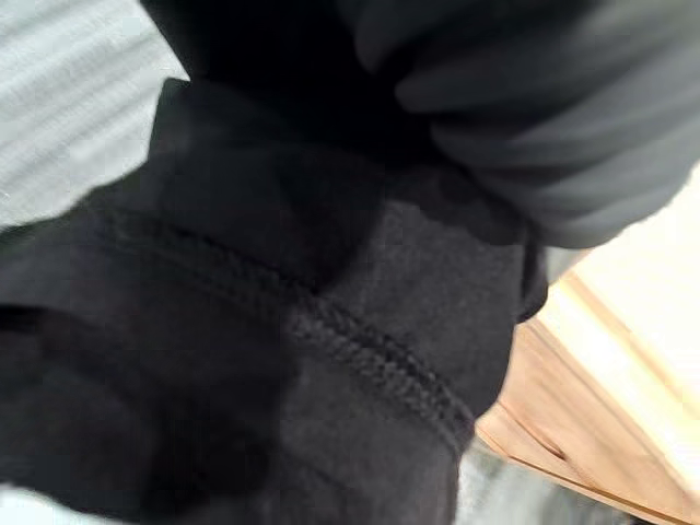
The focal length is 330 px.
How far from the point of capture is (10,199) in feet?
2.02

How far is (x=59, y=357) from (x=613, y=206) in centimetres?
10.9

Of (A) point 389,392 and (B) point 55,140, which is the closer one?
(A) point 389,392

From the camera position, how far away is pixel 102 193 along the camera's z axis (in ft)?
0.22

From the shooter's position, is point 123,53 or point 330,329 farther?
point 123,53

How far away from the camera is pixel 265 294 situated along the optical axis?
59 millimetres

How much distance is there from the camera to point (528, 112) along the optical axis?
0.06 m

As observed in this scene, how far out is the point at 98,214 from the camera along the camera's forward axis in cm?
6.3

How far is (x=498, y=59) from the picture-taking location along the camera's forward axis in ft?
0.16

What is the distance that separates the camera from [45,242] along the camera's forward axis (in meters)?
0.06

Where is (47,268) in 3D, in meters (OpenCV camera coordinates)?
(-0.055, -0.001, 0.058)

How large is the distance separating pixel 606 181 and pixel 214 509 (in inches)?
3.67

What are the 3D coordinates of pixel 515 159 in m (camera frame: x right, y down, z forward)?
(0.030, -0.022, 0.063)

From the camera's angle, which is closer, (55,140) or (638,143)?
(638,143)

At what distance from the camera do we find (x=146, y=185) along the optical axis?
6.4cm

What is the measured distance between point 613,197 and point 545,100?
0.03 metres

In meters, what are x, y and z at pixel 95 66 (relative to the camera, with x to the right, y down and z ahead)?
(-0.576, -0.452, 0.719)

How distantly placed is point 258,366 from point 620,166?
0.255 ft

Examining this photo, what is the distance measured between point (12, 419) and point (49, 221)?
0.04 meters

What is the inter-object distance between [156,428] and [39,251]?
0.04m

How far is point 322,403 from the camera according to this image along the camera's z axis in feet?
0.19
